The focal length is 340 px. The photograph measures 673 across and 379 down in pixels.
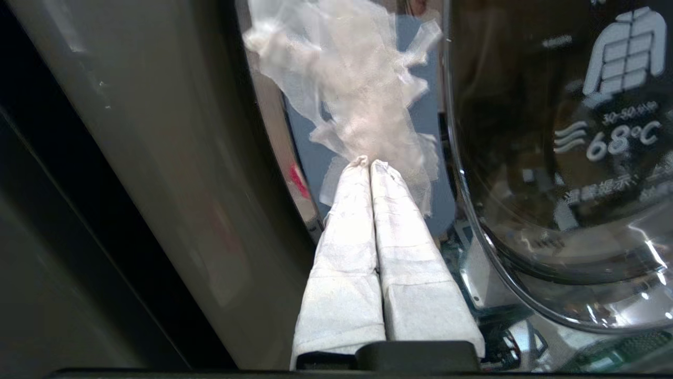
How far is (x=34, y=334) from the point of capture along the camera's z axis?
0.540ft

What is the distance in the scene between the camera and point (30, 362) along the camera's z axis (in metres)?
0.163

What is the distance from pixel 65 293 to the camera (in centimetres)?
18.0

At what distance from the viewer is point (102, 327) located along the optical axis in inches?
7.56

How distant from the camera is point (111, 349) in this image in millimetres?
194

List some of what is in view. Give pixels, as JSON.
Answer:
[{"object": "glass", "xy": [551, 184]}]

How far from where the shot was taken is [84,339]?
0.601 ft

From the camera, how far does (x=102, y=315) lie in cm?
19.3

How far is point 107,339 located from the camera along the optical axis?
7.60 inches
